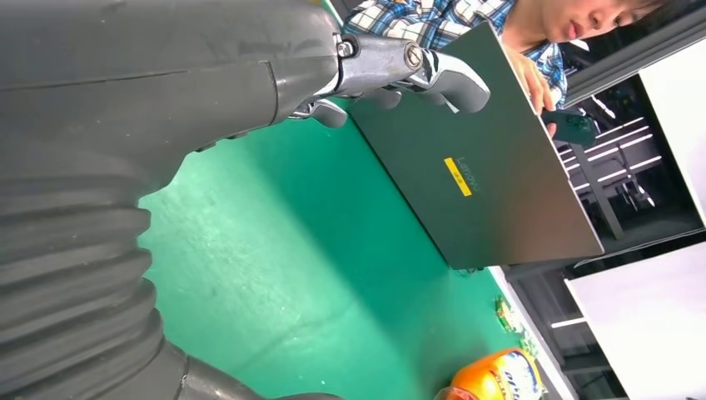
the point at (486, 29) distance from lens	13.7 inches
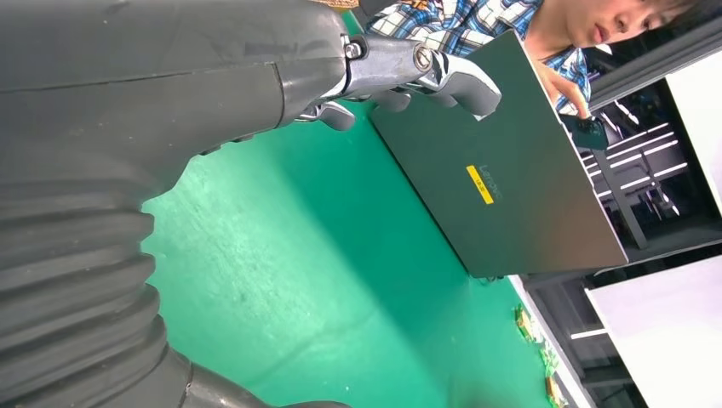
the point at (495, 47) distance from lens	14.6 inches
